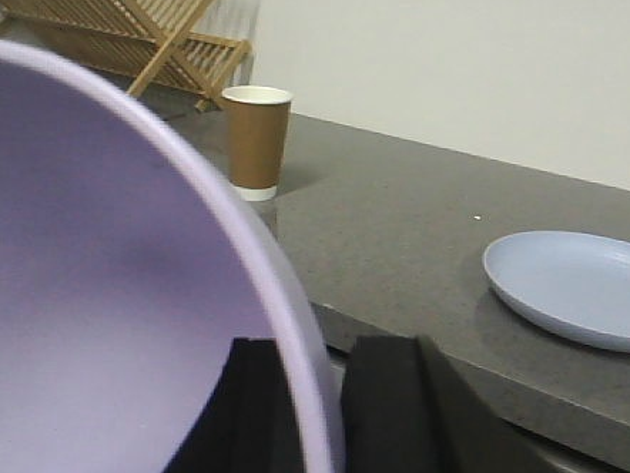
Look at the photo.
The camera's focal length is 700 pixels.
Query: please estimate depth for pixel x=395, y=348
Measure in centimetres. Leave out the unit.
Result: 11.5
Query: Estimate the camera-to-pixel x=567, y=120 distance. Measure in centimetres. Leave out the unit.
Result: 108.6
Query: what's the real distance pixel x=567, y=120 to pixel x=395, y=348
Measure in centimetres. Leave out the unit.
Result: 106.2
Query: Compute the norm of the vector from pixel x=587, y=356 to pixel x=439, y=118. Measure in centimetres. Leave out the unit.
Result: 67.0
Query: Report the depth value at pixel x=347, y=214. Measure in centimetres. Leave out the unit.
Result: 88.6
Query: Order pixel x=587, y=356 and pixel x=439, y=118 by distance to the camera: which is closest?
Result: pixel x=587, y=356
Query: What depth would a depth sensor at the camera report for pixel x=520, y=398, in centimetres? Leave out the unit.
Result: 57.9
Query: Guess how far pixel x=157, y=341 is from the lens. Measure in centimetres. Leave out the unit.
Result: 15.7
